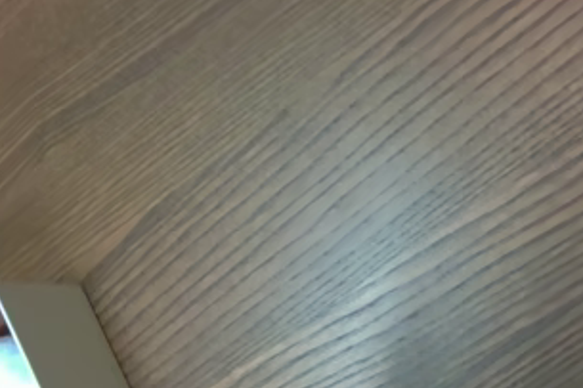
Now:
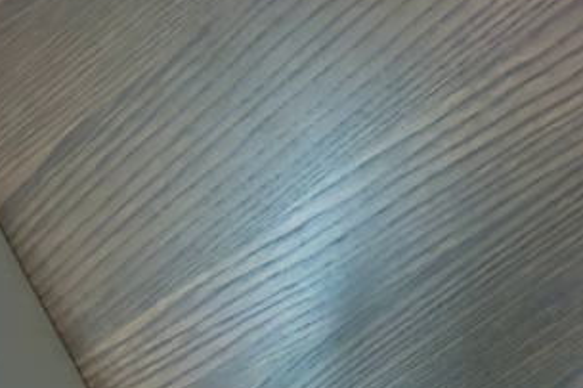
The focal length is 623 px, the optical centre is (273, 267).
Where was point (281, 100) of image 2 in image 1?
[356, 180]
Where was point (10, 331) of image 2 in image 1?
out of view
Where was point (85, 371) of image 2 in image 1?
out of view
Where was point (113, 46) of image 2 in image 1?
[198, 128]
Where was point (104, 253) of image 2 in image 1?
[182, 321]
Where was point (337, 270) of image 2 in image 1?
[409, 345]
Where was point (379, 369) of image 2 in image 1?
out of view
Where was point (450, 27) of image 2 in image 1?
[522, 112]
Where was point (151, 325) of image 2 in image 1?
out of view
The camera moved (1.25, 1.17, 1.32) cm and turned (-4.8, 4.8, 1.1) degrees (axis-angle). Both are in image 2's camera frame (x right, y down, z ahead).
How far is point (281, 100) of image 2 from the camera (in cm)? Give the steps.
Match in image 1: (356, 180)
Lens distortion: small
Without the rotation = (356, 180) rotated by (4.8, -4.8, -1.1) degrees = (302, 126)
Shift in y = 126 - 100 = 26 px
Pixels from centre = 126 - 267 = -141 px
Depth = (focal length * move down - pixels from centre * move ahead) / shift = (623 * 1.17 - (-141) * 1.32) / 26 = (728.91 - (-186.12)) / 26 = 915.03 / 26 = 35.2 cm
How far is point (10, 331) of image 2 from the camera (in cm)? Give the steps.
Match in image 1: out of view, so can't triangulate
Depth ~ 34.6 cm
